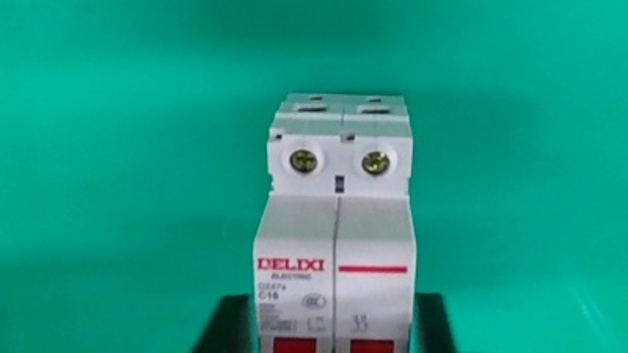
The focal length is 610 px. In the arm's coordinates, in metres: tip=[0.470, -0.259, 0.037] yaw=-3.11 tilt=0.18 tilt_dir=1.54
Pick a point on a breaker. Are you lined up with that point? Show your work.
Breaker: at (335, 243)
Going straight down, the gripper lands at: (331, 325)
Gap right in the picture ~ 0.004 m
Gap up in the picture ~ 0.036 m
Picture right, in the arm's axes = (cos(yaw), sin(yaw)) = (cos(-3.11), sin(-3.11)) = (-1.000, -0.032)
Picture up, in the arm's axes = (-sin(yaw), cos(yaw)) = (0.032, -1.000)
Move = gap right * picture right + gap up * picture up = 0.004 * (-1.000, -0.032) + 0.036 * (0.032, -1.000) = (-0.003, -0.036) m
Goal = tip + move = (0.470, -0.259) + (-0.003, -0.036) = (0.467, -0.295) m
Distance to move = sqrt((-0.003)**2 + (-0.036)**2) = 0.036 m
Lined up (within 0.02 m)? 0.036 >= 0.02, so no
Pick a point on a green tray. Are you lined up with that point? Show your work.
Green tray: at (55, 38)
Going straight down, the gripper lands at: (331, 325)
Gap right in the picture ~ -0.083 m
Gap up in the picture ~ 0.072 m
Picture right, in the arm's axes = (cos(yaw), sin(yaw)) = (cos(-3.11), sin(-3.11)) = (-1.000, -0.032)
Picture up, in the arm's axes = (-sin(yaw), cos(yaw)) = (0.032, -1.000)
Move = gap right * picture right + gap up * picture up = -0.083 * (-1.000, -0.032) + 0.072 * (0.032, -1.000) = (0.085, -0.069) m
Goal = tip + move = (0.470, -0.259) + (0.085, -0.069) = (0.555, -0.328) m
Distance to move = sqrt(0.085**2 + (-0.069)**2) = 0.109 m
Lined up (within 0.02 m)? 0.109 >= 0.02, so no
